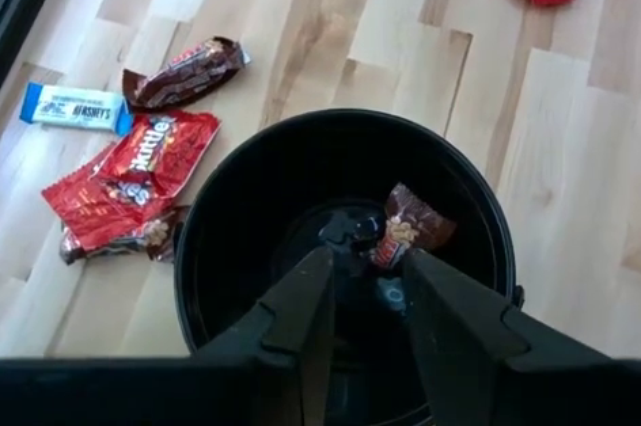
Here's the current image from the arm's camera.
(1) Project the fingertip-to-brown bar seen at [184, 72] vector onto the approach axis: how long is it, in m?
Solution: Approximately 0.238 metres.
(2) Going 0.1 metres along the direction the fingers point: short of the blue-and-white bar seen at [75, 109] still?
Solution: Yes.
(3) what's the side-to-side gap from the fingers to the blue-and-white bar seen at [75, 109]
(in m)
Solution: From here, 0.210 metres left.
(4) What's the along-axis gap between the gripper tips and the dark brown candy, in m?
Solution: 0.120 metres ahead.
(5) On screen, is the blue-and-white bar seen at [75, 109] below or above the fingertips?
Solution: In the photo, the blue-and-white bar seen at [75, 109] is above the fingertips.
